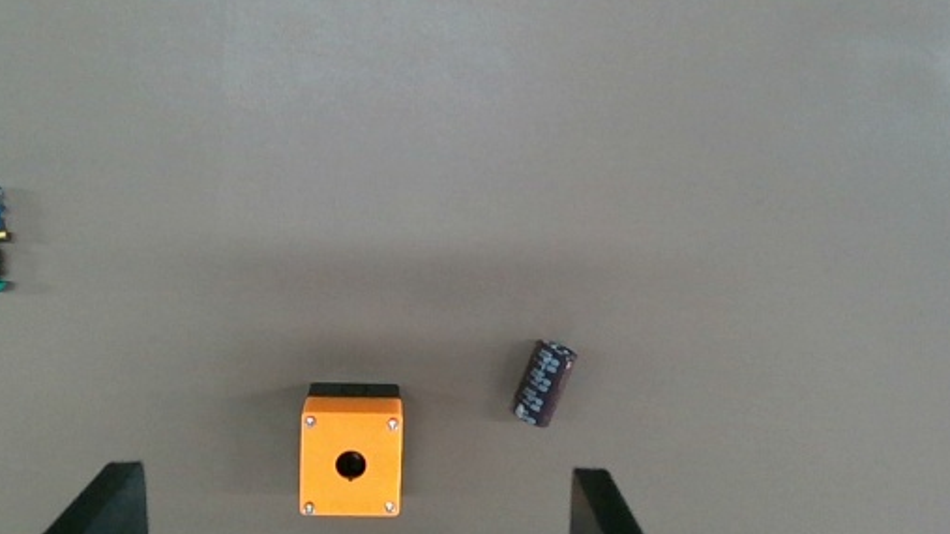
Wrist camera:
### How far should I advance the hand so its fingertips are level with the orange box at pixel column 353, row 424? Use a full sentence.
The remaining forward travel before the fingers are even with the orange box at pixel column 353, row 424 is 13.3 inches.

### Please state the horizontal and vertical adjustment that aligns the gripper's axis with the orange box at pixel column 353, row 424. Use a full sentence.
The alignment correction needed for the orange box at pixel column 353, row 424 in the gripper frame is 1.1 inches left and 4.9 inches down.

